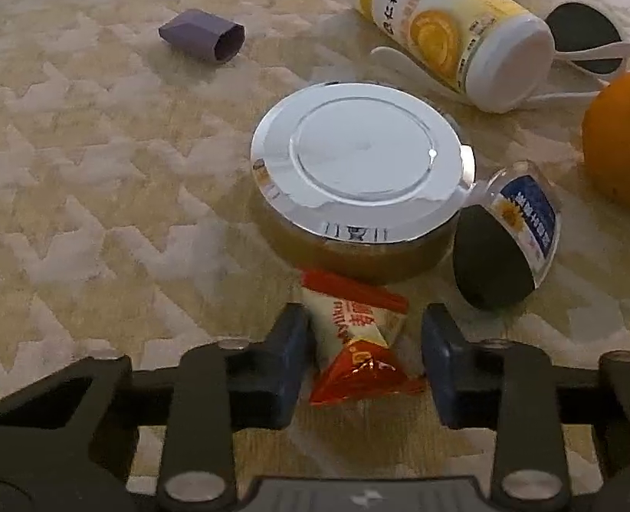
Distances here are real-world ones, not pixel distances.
distance from the spot at pixel x=283, y=460 to the spot at pixel x=92, y=118? about 6.2 in
What is the depth value of the spot at pixel x=144, y=192? about 7.9 in
how much further is the spot at pixel x=170, y=52 than the spot at pixel x=520, y=381 from the cam about 6.3 in
The spot at pixel x=337, y=18 or the spot at pixel x=162, y=152, which one's closer? the spot at pixel x=162, y=152
Next, the distance between the spot at pixel x=162, y=152 and the spot at pixel x=170, y=52. about 2.5 in
In the actual world, the spot at pixel x=520, y=381 is how far from the spot at pixel x=337, y=18? about 8.8 in
What's nearer the camera in this picture, the spot at pixel x=283, y=460 or the spot at pixel x=92, y=118? the spot at pixel x=283, y=460
